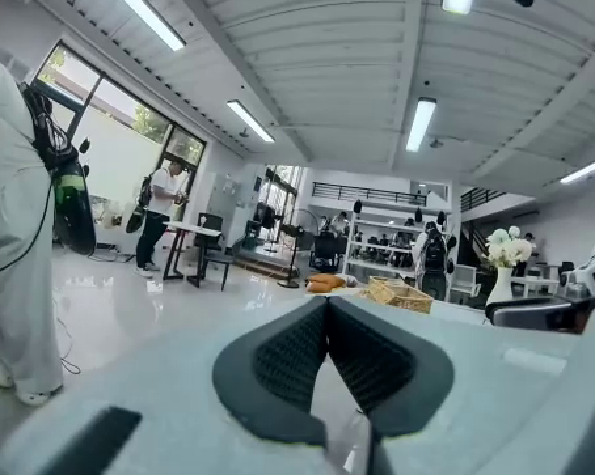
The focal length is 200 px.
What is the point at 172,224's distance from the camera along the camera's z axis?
251.2cm

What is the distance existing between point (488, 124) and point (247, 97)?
3.777 m

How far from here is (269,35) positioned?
1445mm

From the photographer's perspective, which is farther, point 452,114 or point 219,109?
point 219,109

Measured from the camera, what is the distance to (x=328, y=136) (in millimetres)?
3437

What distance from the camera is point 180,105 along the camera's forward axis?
3.034 m

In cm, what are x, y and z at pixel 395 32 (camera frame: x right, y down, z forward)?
(83.8, -183.8, 104.6)

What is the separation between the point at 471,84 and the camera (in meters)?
1.256

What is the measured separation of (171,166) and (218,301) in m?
1.944

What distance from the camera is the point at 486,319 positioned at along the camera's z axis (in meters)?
0.530

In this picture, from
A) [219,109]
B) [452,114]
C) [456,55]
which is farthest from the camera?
[219,109]

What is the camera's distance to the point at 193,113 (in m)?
3.343

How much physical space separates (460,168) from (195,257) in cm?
572.1

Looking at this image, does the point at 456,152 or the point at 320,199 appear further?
the point at 320,199

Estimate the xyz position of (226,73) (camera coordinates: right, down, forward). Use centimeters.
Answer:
(-110.7, -225.2, 217.6)

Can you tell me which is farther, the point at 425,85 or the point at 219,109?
the point at 219,109

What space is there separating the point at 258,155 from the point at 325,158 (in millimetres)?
1836

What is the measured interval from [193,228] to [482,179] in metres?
5.552

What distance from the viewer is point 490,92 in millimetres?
1209

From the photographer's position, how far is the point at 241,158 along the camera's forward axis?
17.006 ft

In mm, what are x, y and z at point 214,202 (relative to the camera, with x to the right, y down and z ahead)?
(-1859, -737, 4254)

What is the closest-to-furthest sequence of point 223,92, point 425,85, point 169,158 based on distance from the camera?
point 425,85 < point 223,92 < point 169,158

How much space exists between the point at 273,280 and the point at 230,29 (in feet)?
13.285
